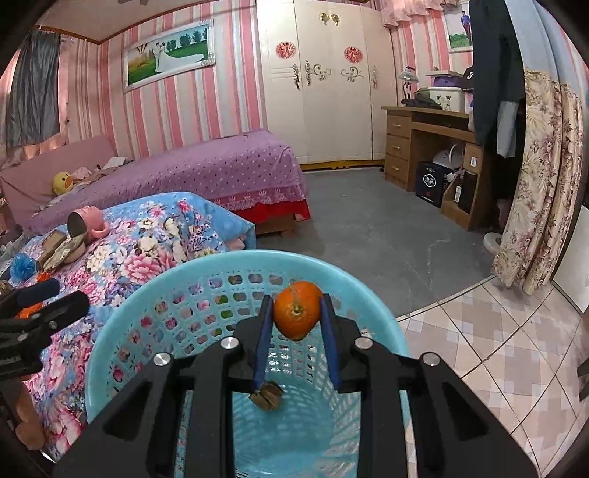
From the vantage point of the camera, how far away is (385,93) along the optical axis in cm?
207.5

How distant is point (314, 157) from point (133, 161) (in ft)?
7.74

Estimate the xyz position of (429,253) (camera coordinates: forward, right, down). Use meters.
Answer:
(1.007, 0.679, 0.062)

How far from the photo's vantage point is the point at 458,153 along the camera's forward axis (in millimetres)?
1240

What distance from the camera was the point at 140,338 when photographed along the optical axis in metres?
0.17

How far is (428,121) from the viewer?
135.1 centimetres

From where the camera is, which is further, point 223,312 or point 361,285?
point 223,312

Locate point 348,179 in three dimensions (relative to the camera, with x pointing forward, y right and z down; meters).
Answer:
(2.107, 0.519, -0.606)

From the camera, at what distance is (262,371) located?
0.07 m

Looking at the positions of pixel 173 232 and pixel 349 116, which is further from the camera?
pixel 349 116

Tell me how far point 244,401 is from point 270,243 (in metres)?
0.96

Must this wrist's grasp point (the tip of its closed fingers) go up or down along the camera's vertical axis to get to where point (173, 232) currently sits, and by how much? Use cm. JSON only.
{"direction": "up", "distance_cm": 5.2}

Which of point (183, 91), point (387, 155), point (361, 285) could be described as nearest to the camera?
point (361, 285)

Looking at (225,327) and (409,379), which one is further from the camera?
(225,327)

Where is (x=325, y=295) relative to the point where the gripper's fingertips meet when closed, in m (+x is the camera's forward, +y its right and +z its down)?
(-0.013, 0.015, -0.008)

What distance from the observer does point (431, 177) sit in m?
1.48

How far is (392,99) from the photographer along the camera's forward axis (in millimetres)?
2122

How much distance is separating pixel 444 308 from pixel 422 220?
2.488ft

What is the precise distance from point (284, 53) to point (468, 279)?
2.45 metres

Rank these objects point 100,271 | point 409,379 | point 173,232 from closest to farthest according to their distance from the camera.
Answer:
1. point 409,379
2. point 100,271
3. point 173,232

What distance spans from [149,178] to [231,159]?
433mm

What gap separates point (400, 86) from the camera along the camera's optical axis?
204.6cm

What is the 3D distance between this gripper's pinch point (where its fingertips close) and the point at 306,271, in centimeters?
8.7

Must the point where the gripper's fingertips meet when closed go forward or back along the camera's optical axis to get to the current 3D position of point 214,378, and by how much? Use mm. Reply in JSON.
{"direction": "back", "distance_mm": 72}

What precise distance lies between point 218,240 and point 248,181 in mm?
643

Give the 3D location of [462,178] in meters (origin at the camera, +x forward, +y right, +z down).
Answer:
(1.200, 1.144, -0.432)

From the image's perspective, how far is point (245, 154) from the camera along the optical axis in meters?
0.96
